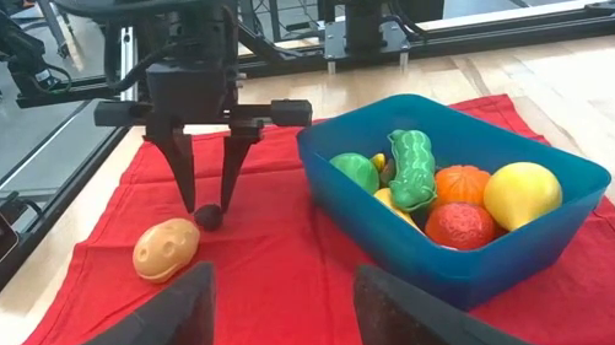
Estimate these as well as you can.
lateral/vertical alignment correction for the blue tupperware located at (449, 289)
Answer in centimeters. Leave out the unit. Use signs: + is right and down. Answer: (+10.9, +6.7)
How far is the blue tupperware located at (449, 289) in front of your fingers, counting only the gripper's forward direction (centimeters)? Leave out the unit. Answer: 11.2
Give the distance from the end effector fingertips to the berry located at (208, 215). Answer in centimeters. Leave out the unit. Answer: 26.1
